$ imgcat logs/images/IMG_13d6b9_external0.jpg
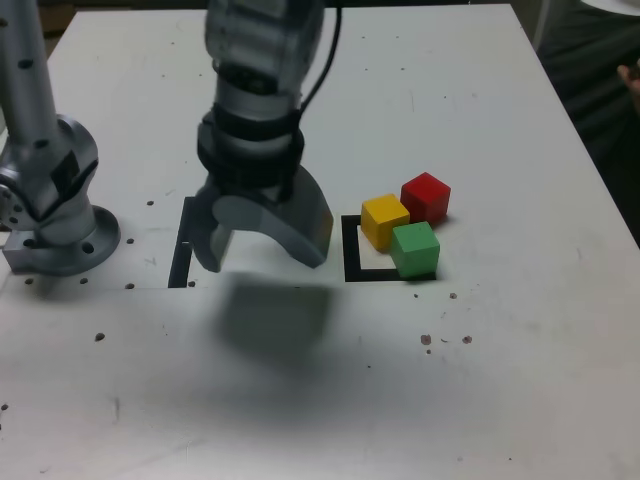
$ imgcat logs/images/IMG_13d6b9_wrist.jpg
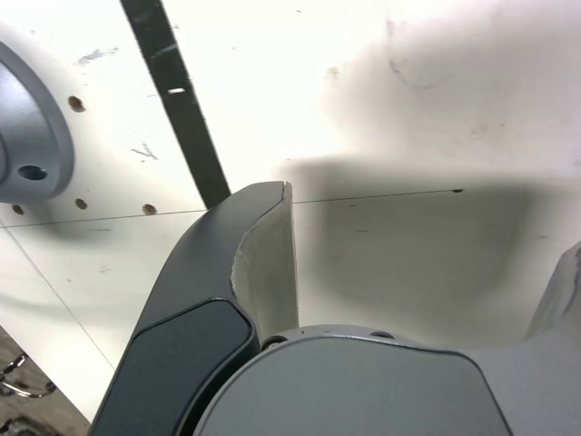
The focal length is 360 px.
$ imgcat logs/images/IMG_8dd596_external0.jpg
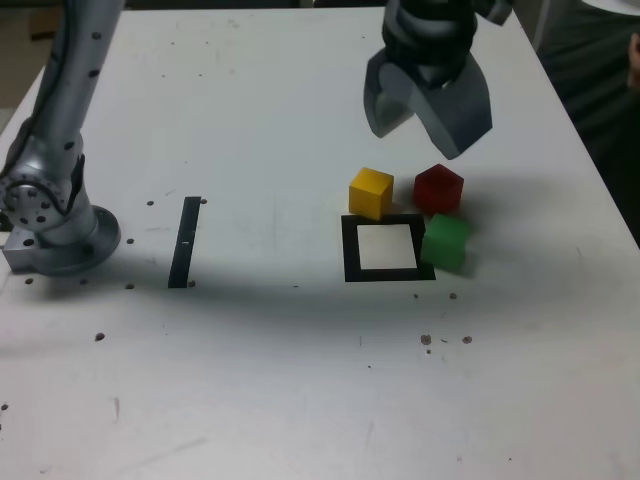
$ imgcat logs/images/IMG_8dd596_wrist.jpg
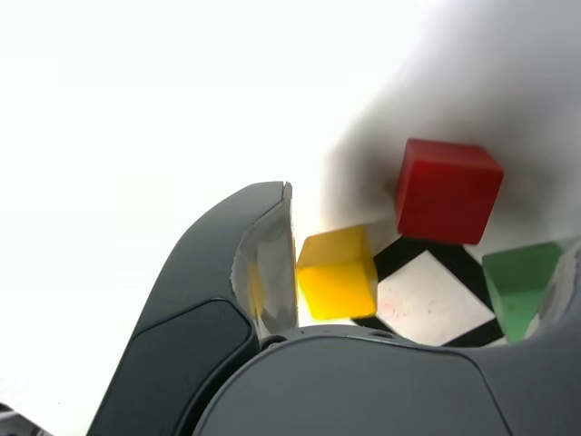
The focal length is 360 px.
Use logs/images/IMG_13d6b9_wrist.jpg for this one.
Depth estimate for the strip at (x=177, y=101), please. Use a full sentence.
The strip at (x=177, y=101) sits 0.176 m from the camera.
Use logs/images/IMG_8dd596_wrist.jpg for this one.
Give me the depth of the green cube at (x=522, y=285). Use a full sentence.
The scene depth at the green cube at (x=522, y=285) is 0.190 m.
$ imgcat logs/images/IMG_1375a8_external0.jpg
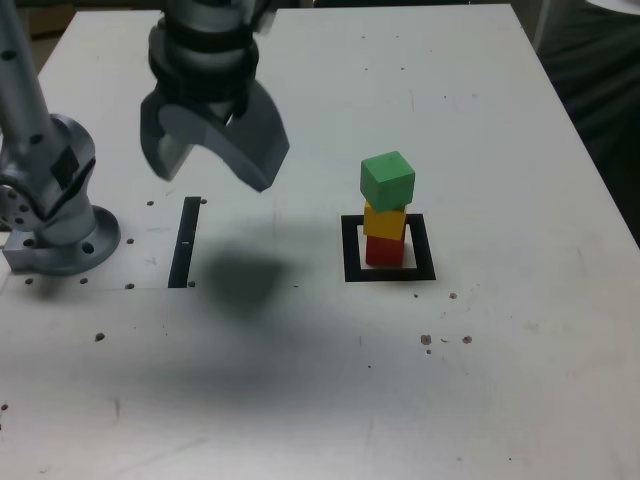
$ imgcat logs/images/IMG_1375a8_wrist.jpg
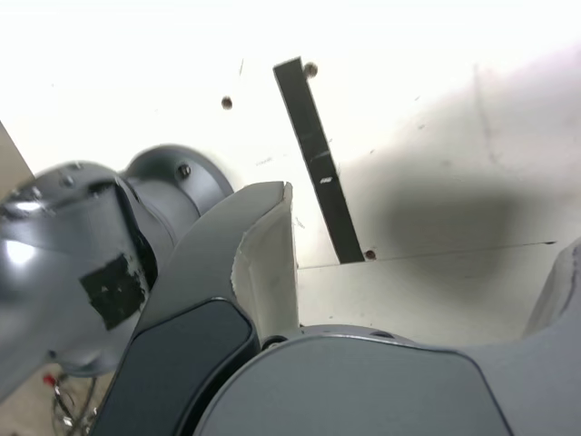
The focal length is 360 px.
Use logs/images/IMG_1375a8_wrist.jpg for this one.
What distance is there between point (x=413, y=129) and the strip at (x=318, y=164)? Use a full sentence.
Between point (x=413, y=129) and the strip at (x=318, y=164), the distance is 0.065 m.
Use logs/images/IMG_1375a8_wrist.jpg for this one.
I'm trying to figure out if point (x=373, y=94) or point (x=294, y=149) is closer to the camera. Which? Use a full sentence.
In the depth comparison of point (x=373, y=94) and point (x=294, y=149), the closer one is point (x=373, y=94).
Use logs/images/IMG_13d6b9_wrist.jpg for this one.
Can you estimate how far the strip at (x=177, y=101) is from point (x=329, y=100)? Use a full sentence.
The vector from point (x=329, y=100) to the strip at (x=177, y=101) has a length of 0.076 m.
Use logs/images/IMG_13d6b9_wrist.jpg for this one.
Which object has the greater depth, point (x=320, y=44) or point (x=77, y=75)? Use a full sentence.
Looking at point (x=320, y=44) and point (x=77, y=75), the one further back is point (x=77, y=75).
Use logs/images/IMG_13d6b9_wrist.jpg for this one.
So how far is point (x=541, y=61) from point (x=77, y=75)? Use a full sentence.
A straight line from point (x=541, y=61) to point (x=77, y=75) would be 0.211 m long.
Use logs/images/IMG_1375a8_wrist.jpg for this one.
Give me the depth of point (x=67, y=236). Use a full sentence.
The distance from the camera to point (x=67, y=236) comes out to 0.185 m.
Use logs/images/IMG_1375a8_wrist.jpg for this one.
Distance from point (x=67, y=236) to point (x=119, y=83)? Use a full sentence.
Point (x=119, y=83) and point (x=67, y=236) sit about 0.139 m from each other.
